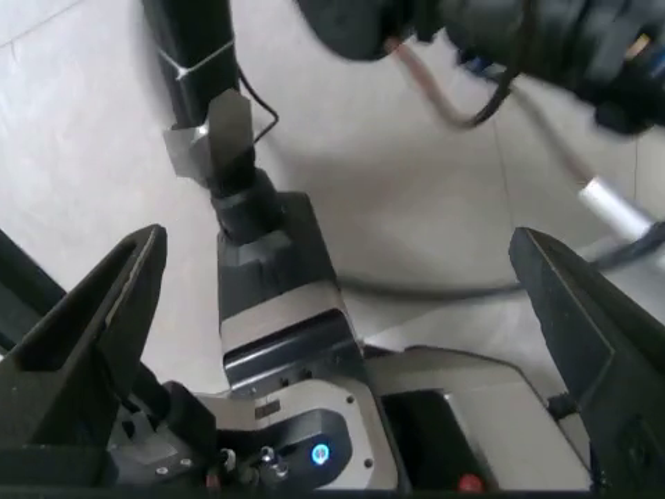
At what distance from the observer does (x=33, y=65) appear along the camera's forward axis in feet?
1.960

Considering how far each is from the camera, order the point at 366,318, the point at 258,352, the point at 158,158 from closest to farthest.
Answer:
the point at 258,352, the point at 158,158, the point at 366,318

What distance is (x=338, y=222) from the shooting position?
34.02 inches

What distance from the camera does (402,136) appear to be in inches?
30.27

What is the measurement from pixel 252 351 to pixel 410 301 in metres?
0.581

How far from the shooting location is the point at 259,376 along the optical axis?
19.14 inches

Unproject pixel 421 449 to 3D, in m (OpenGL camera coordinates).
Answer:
(0.116, -0.260, -0.595)

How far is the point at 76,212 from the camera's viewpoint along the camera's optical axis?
74.0 cm

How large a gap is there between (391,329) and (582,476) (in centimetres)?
56.5

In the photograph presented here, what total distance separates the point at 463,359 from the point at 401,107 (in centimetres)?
40.1

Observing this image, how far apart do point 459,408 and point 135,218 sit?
58.7cm

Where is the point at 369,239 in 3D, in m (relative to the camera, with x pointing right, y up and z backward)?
(0.071, 0.020, -0.897)

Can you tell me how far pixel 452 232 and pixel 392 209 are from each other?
136 millimetres

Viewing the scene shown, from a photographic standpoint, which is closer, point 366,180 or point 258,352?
point 258,352

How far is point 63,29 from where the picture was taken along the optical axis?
57.8cm

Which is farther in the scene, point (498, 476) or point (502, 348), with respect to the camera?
point (502, 348)

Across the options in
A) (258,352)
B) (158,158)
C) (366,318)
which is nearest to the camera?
(258,352)

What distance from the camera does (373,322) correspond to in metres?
1.042

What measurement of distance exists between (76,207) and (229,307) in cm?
37.6

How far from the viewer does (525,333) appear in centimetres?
85.9

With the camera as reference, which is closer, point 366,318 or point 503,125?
point 503,125

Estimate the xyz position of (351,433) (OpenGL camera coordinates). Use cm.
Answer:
(1.6, -15.9, -39.3)

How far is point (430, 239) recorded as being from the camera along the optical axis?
91.0cm
